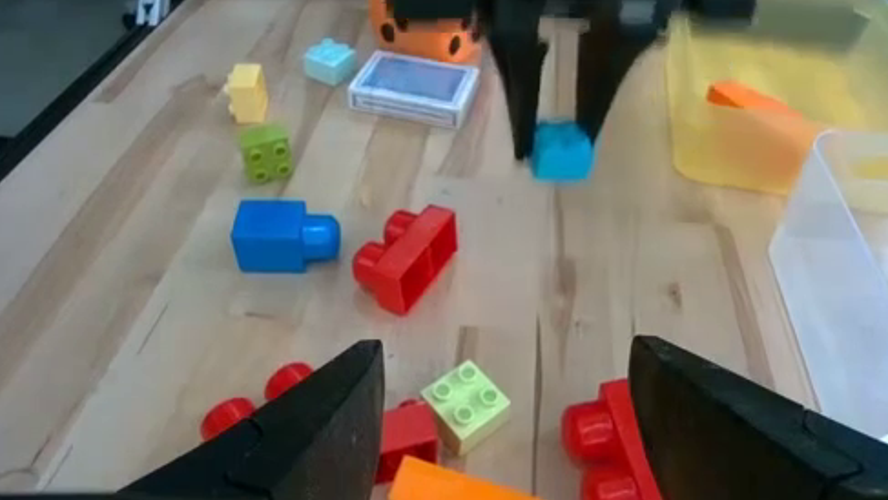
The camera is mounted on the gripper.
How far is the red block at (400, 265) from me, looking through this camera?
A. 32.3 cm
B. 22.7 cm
A.
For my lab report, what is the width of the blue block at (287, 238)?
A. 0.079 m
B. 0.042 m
B.
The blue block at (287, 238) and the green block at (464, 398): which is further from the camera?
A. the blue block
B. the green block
A.
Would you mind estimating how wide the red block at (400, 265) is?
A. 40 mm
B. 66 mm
A.
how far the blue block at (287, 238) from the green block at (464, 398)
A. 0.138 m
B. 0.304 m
A.
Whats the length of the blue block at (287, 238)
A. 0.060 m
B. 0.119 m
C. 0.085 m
A.
